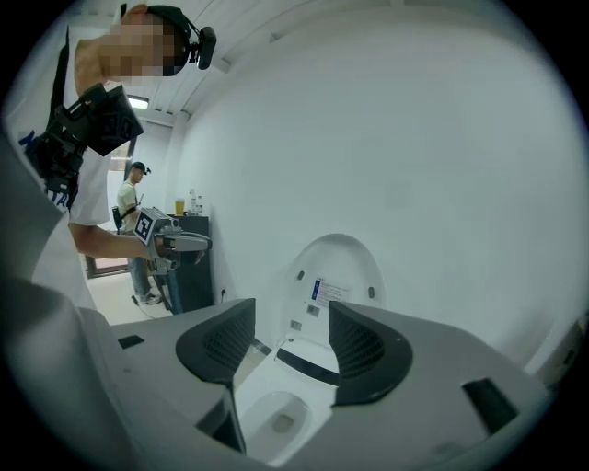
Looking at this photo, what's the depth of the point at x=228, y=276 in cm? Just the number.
104.2
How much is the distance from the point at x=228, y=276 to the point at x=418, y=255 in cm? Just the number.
118.3
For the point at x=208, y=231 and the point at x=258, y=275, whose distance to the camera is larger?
point at x=208, y=231
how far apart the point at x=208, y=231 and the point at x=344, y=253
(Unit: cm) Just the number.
115.3
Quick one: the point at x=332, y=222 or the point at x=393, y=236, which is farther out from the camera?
point at x=332, y=222
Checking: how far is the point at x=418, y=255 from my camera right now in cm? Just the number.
37.2
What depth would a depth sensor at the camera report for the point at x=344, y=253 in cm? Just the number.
46.8
